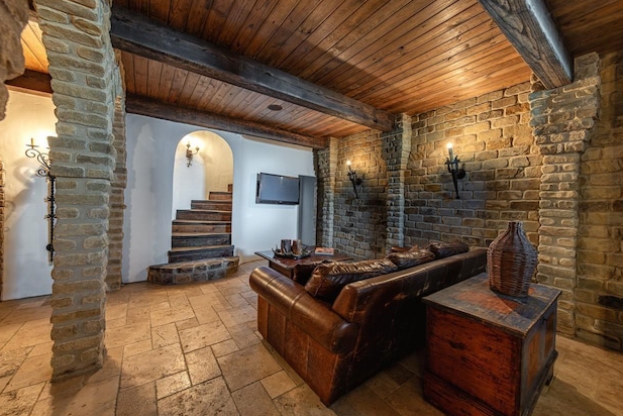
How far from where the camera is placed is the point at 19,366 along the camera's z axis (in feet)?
5.69

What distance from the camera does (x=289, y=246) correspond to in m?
3.32

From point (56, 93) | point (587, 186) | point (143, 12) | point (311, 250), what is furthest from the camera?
point (311, 250)

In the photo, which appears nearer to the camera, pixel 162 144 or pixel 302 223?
pixel 162 144

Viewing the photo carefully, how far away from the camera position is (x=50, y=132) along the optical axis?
287cm

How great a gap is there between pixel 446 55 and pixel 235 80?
6.43 ft

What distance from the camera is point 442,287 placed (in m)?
1.95

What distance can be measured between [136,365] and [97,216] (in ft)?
3.66

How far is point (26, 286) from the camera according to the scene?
2818 mm

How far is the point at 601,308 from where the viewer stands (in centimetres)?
216

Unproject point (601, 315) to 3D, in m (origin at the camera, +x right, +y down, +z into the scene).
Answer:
(2.55, 0.95, 2.17)

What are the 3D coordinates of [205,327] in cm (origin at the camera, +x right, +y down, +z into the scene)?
(-101, 113, 232)

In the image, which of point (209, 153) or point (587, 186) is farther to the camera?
point (209, 153)

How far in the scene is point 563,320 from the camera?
2.28 meters

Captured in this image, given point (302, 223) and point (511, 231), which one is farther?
point (302, 223)

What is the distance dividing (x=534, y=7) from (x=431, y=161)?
2.13 m

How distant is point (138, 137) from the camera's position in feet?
11.3

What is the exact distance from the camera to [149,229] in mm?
3597

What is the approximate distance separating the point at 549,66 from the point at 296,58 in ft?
6.84

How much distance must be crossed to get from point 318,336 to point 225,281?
2627 mm

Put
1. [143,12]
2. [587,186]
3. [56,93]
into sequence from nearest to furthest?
[56,93] → [143,12] → [587,186]

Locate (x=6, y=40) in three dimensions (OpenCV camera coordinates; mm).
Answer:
(-544, -298, 430)

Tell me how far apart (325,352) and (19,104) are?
4.13m
